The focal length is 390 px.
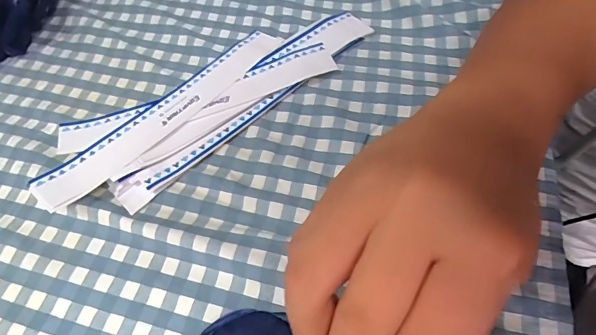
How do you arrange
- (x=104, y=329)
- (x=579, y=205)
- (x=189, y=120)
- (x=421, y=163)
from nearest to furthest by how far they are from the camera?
(x=421, y=163), (x=104, y=329), (x=189, y=120), (x=579, y=205)

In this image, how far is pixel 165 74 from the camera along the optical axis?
332mm

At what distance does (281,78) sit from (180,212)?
130 millimetres

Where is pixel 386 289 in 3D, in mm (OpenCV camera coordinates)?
(30, 41, 130)

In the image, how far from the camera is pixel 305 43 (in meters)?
0.329

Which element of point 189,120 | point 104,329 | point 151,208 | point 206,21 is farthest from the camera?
point 206,21

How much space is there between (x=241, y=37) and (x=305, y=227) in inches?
9.68

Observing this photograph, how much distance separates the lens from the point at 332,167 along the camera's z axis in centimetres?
27.4

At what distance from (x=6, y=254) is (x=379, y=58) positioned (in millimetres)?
304

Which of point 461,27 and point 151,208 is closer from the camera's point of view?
point 151,208

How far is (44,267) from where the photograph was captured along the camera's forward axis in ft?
0.820

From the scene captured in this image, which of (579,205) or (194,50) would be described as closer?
(194,50)

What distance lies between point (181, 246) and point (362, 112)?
0.161 m

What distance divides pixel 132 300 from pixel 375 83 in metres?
0.229

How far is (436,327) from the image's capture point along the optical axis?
12.8 cm

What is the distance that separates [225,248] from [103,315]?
81 mm

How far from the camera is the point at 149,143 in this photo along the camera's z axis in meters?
0.284

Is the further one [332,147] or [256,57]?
[256,57]

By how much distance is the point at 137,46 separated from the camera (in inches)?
13.96

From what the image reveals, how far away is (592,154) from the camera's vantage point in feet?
2.054

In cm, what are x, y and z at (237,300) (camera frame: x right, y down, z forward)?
(-3.6, 7.9, 23.2)

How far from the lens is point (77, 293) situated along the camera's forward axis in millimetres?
240

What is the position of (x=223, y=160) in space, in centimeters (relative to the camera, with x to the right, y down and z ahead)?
(-5.4, -0.5, 28.5)
